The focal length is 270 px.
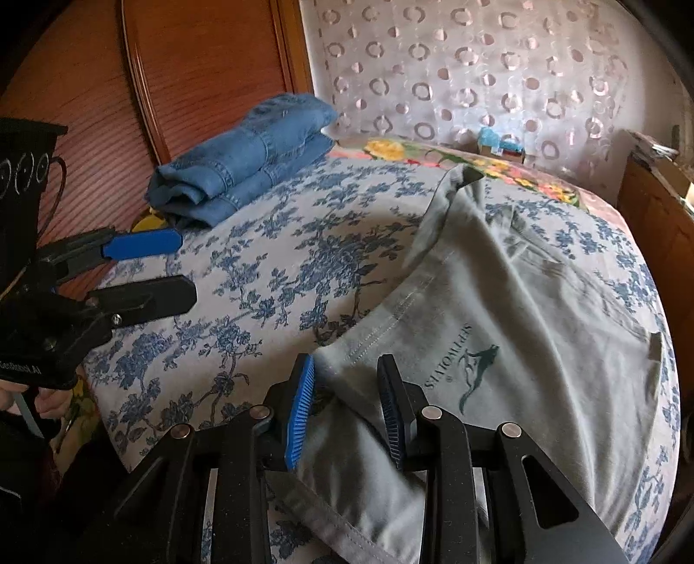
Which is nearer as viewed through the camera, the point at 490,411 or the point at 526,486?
the point at 526,486

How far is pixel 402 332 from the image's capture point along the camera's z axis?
0.459ft

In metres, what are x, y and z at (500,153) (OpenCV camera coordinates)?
(0.989, -0.921, 1.302)

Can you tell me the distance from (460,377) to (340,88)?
7.411ft

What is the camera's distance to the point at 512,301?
0.13 metres

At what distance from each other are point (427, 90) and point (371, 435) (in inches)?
80.80

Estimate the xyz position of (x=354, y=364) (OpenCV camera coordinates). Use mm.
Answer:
(7, 29, 128)

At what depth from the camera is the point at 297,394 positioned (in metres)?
0.09

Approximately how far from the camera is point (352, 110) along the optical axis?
1.75 metres

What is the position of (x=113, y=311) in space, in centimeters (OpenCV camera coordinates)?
(-10.8, 0.4, 9.8)

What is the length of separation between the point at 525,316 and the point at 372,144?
47.14 inches

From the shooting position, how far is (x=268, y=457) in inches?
2.53

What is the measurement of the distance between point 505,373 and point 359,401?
7.2 cm

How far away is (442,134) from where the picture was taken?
1581 mm

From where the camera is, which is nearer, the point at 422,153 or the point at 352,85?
the point at 422,153

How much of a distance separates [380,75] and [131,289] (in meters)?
2.12

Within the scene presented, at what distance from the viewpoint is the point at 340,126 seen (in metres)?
1.89

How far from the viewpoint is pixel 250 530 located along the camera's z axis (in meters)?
0.04

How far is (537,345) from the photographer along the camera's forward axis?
114 millimetres

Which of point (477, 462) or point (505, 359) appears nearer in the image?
point (477, 462)

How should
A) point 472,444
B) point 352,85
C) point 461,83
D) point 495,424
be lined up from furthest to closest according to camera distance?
point 352,85 > point 461,83 > point 495,424 > point 472,444

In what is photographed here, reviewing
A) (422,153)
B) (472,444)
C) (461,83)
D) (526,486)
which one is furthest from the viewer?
(461,83)

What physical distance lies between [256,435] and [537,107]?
6.869ft
